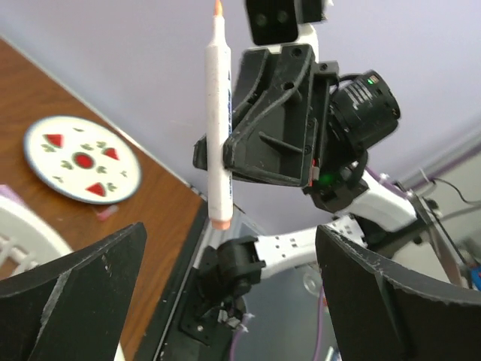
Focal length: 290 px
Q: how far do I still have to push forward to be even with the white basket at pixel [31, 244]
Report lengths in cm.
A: around 6.2 cm
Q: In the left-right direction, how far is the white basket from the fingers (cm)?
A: left 19.7 cm
